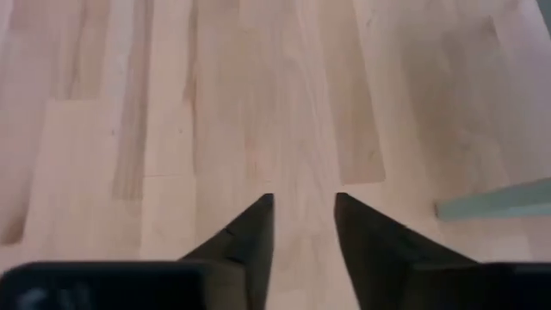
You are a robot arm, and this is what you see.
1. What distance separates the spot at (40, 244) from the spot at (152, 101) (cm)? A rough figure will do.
Approximately 16 cm
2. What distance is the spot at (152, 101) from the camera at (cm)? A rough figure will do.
Approximately 28 cm
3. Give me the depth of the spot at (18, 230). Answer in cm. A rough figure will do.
Approximately 23 cm
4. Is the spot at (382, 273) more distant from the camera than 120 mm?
Nope
